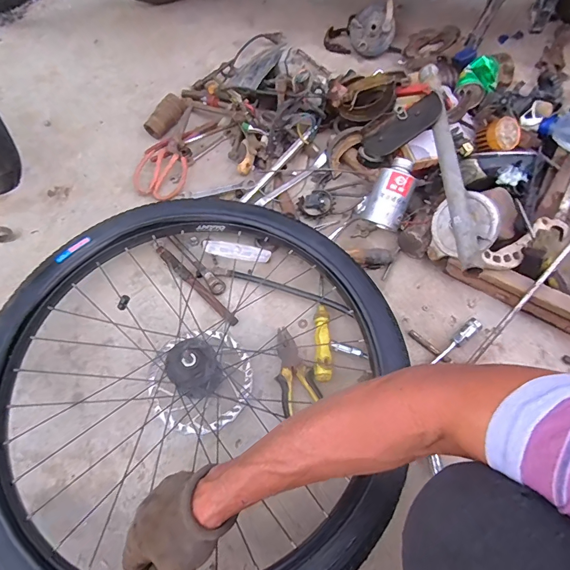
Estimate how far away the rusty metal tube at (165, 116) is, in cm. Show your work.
Edge pixels: (179, 96), (151, 136)
Real span across the line of sight ≈ 10.0 cm
Span in pixels = √((179 - 151)² + (136 - 96)²) = 49 px
Focal length ≈ 380 px
Depth = focal length × real span / span in pixels = 380 × 10.0 / 49 = 77.6 cm
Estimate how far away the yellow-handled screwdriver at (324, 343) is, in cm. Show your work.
Edge pixels: (323, 305), (323, 382)
Real span across the line of sight ≈ 12.1 cm
Span in pixels = 382 - 305 = 77 px
Depth = focal length × real span / span in pixels = 380 × 12.1 / 77 = 59.7 cm
